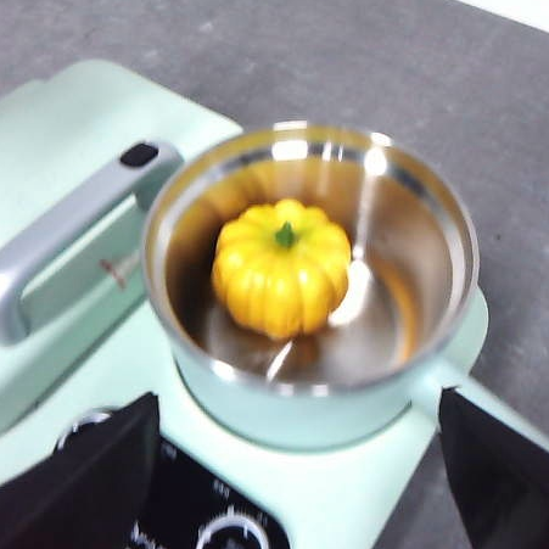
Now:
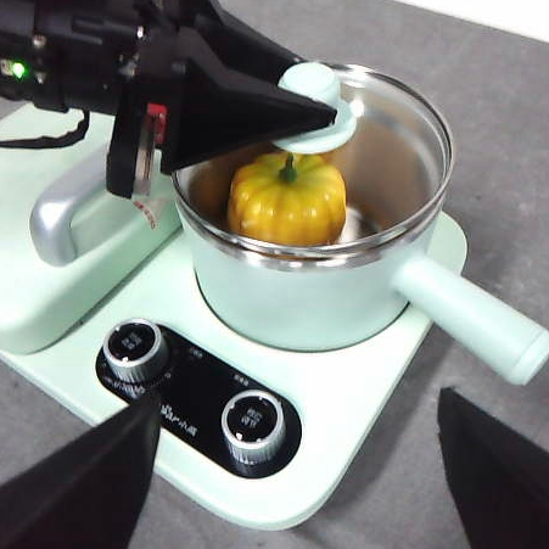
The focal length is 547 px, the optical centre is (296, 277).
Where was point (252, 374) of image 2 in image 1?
[234, 482]
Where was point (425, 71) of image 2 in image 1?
[443, 75]
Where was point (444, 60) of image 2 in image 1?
[465, 62]
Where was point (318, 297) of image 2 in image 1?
[315, 416]
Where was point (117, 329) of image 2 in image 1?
[75, 426]
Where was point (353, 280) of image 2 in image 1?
[359, 402]
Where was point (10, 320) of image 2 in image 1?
out of view
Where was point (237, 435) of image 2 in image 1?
out of view
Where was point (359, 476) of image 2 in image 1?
out of view
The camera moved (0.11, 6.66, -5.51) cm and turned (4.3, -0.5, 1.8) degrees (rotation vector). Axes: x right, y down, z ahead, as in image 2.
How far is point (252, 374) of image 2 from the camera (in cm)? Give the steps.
Match in image 1: (234, 482)
Lens distortion: small
Without the rotation = (234, 482) rotated by (-4.3, 0.5, -1.8) degrees = (244, 532)
Shift in y = 532 - 374 = 158 px
Pixels from centre = 532 - 277 = 255 px
Depth = (focal length · move down - pixels from centre · move ahead) / shift = (547 · 6.66 - 255 · (-5.51)) / 158 = (3643.02 - (-1405.05)) / 158 = 5048.07 / 158 = 31.9 cm
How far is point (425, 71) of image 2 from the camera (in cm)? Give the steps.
Match in image 1: (443, 75)
Lens distortion: small
Without the rotation = (443, 75) rotated by (-4.3, 0.5, -1.8) degrees = (439, 116)
Shift in y = 116 - 71 = 45 px
Pixels from centre = 116 - 277 = -161 px
Depth = (focal length · move down - pixels from centre · move ahead) / shift = (547 · 6.66 - (-161) · (-5.51)) / 45 = (3643.02 - 887.11) / 45 = 2755.91 / 45 = 61.2 cm
